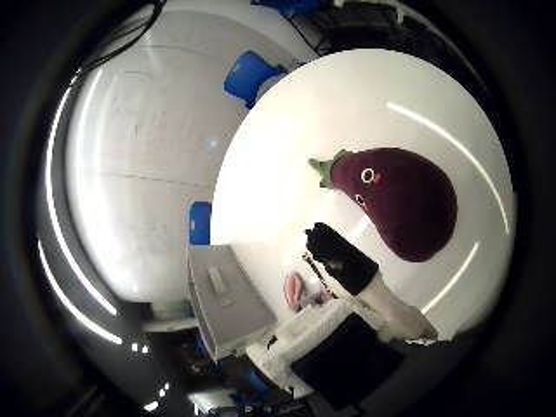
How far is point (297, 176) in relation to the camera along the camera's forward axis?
0.826 feet

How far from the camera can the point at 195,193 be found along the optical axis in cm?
167.0

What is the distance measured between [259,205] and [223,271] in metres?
0.23

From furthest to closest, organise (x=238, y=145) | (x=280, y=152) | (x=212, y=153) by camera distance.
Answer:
(x=212, y=153) > (x=238, y=145) > (x=280, y=152)

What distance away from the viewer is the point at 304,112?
24.3 cm

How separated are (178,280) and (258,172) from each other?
3.61m

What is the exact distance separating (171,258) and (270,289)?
9.007ft

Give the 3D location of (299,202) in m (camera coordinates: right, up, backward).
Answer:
(0.044, 0.006, -0.245)

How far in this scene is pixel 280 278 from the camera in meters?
0.27

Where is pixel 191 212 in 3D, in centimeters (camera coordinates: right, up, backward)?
(-73.2, -6.2, -102.1)

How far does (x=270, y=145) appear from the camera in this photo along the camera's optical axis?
32.7cm

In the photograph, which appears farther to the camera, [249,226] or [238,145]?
[238,145]

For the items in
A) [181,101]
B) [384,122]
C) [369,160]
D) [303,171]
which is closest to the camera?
[369,160]

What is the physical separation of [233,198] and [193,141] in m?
1.36

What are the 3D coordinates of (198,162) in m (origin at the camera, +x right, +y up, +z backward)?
(-0.974, 0.547, -1.463)

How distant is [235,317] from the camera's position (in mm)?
231

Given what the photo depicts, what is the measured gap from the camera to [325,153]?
0.21 meters

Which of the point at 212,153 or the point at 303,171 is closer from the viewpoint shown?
the point at 303,171

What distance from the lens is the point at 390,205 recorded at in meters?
0.08

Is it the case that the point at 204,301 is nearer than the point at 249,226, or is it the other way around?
the point at 204,301

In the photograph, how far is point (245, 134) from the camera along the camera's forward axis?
44.8 centimetres

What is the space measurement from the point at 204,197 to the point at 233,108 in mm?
1271

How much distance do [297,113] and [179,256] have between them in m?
2.91
